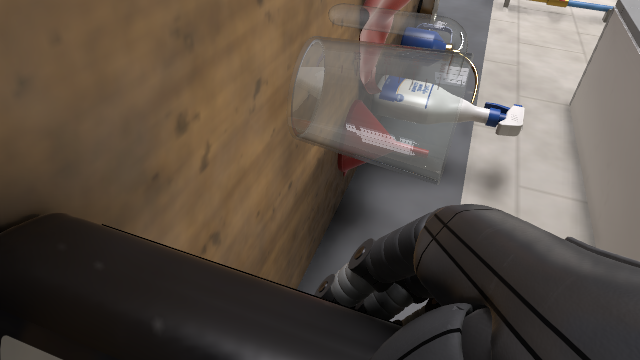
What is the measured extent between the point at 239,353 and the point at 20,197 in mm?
104

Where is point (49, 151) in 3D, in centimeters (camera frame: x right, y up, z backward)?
(-10.1, 1.1, -16.6)

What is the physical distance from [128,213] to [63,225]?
0.208ft

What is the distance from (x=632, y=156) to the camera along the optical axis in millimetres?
680

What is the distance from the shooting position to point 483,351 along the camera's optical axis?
69mm

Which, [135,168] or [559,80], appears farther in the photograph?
[559,80]

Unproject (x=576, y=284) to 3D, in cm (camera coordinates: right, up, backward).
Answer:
(3.6, -1.5, -6.2)

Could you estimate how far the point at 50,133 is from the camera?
165mm

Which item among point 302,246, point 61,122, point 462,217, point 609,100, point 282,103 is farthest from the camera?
point 609,100

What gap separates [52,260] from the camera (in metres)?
0.139

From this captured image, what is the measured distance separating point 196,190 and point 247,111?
7.5cm

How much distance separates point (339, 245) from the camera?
70.1 centimetres

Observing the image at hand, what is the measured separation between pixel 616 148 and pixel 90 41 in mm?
824

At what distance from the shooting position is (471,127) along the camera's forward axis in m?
1.005

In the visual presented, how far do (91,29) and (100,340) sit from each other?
0.116 meters

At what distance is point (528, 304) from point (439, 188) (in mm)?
785

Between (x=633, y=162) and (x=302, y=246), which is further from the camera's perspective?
(x=633, y=162)

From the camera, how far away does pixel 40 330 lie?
12.6cm

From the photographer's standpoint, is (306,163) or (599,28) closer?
(306,163)

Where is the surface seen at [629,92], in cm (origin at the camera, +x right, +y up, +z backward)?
(52.7, 14.9, -75.6)

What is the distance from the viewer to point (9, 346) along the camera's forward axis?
12.9 centimetres

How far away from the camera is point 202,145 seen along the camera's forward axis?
0.273 meters

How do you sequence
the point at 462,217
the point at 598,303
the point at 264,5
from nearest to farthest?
the point at 598,303
the point at 462,217
the point at 264,5
